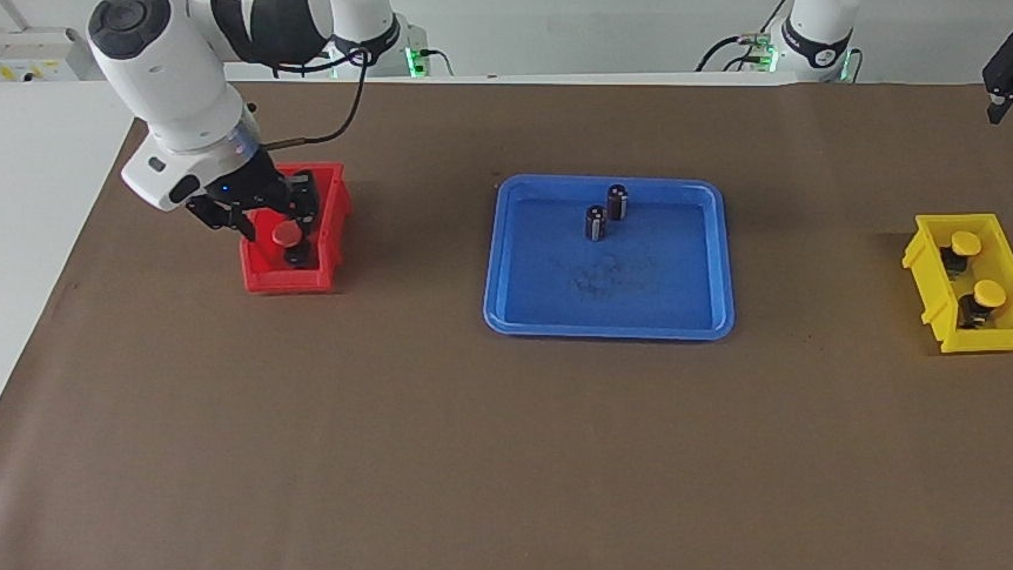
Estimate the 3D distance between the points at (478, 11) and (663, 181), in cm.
101.1
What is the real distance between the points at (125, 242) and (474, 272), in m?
0.505
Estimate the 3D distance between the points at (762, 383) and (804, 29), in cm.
68.0
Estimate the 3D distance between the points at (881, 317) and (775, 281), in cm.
14.9
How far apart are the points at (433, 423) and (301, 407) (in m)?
0.167
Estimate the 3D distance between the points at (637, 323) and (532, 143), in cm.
36.4
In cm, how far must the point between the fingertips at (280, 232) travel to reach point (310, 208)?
8.3
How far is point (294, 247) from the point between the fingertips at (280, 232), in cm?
9.2
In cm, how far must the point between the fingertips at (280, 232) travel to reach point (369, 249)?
15.7
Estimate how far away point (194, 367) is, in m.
0.927
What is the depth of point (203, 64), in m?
0.644
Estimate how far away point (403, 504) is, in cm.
83.9
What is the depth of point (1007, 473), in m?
0.868
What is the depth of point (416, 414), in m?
0.898
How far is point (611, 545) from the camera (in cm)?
81.5
